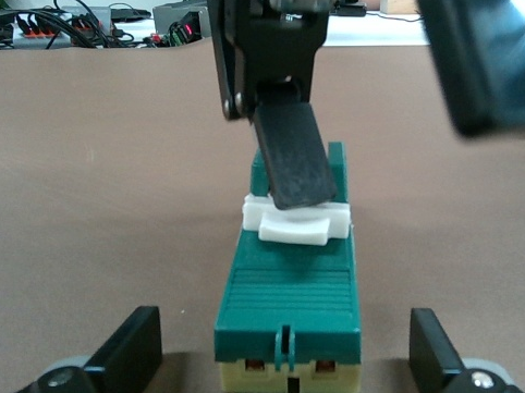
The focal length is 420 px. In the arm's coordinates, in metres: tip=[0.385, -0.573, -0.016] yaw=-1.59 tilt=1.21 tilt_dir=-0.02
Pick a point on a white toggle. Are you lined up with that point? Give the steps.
White toggle: pixel (295, 221)
Spot straight below the gripper: (286, 332)
Gap right in the image ≈ 0.005 m
Gap up in the image ≈ 0.013 m
Image right, in the arm's axes = (cos(yaw), sin(yaw)) = (cos(-1.59), sin(-1.59)) = (-0.019, -1.000)
Image up, in the arm's axes = (-sin(yaw), cos(yaw)) = (1.000, -0.019)
Move = gap right × image right + gap up × image up = 0.005 × (-0.019, -1.000) + 0.013 × (1.000, -0.019) = (0.013, -0.005) m
Goal = tip + move = (0.385, -0.573) + (0.013, -0.005) = (0.398, -0.578) m
Length of the move = √(0.013² + (-0.005)²) = 0.014 m
Lined up (within 0.02 m)? 0.014 < 0.02, so yes
